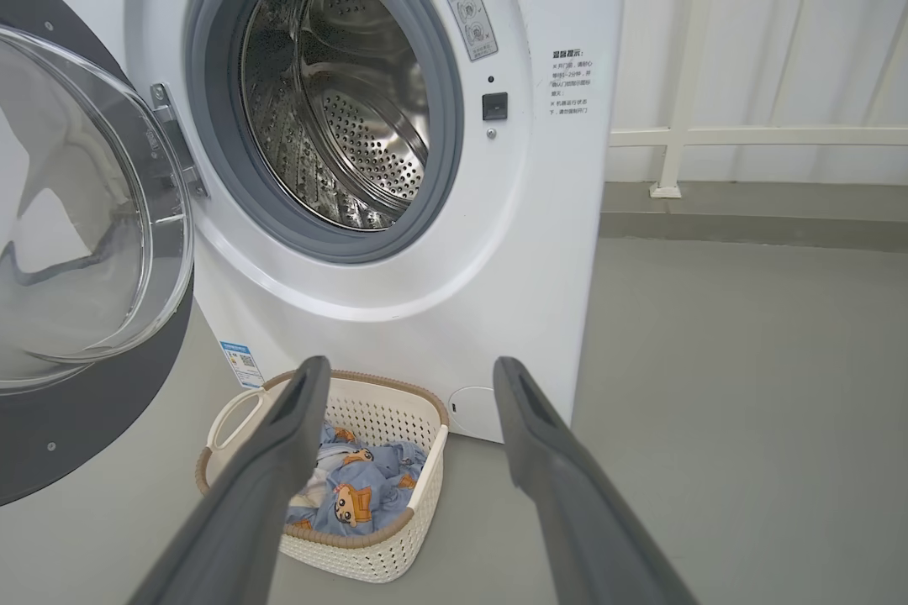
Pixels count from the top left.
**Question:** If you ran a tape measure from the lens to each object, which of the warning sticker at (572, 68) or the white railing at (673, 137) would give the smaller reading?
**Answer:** The warning sticker

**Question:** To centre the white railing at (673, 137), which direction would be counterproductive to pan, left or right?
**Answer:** Left

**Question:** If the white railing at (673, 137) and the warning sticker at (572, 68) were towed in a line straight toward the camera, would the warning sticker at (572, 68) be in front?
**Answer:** Yes

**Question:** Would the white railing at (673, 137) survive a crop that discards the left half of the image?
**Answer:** Yes

